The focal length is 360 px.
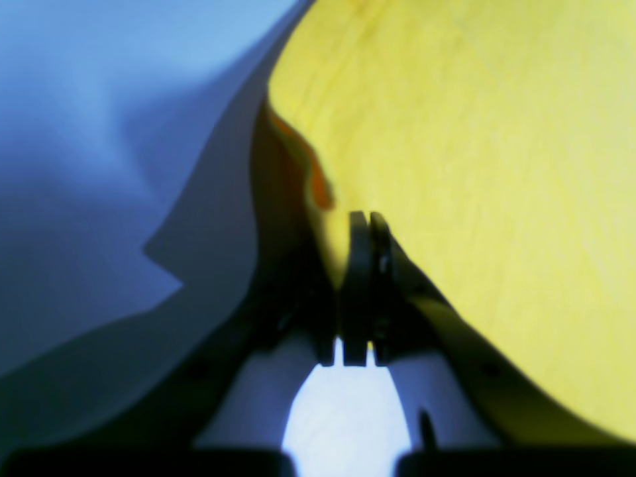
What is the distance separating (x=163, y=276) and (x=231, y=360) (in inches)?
1.71

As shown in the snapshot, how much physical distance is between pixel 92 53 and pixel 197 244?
53 mm

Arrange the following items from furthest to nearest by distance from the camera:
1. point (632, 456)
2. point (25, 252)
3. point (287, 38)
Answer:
point (287, 38) → point (25, 252) → point (632, 456)

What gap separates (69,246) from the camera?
3.54 inches

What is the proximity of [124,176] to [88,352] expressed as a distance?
4.4 cm

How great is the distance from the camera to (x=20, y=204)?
0.283 ft

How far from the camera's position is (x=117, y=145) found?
9.6 cm

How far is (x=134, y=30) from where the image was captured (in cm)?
9.9

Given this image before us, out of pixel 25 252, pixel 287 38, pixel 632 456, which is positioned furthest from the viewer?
pixel 287 38

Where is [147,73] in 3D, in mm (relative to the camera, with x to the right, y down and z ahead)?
(-45, -44, 100)

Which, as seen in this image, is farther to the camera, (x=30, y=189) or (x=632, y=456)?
(x=30, y=189)

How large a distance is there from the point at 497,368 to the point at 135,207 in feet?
0.300

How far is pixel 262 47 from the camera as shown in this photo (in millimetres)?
116

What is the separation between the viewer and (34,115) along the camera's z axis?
88mm

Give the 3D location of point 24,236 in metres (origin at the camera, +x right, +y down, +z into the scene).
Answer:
(-0.066, 0.000, 0.086)

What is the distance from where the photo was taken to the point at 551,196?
18.1cm

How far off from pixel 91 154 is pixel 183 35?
4.2 centimetres

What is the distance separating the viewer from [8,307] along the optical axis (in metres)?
0.084

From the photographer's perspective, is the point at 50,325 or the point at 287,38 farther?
the point at 287,38

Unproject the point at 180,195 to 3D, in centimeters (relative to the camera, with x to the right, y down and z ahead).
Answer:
(-3.7, -1.2, 10.2)

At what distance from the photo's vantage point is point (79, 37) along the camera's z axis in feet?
0.306

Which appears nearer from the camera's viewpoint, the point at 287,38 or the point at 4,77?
the point at 4,77
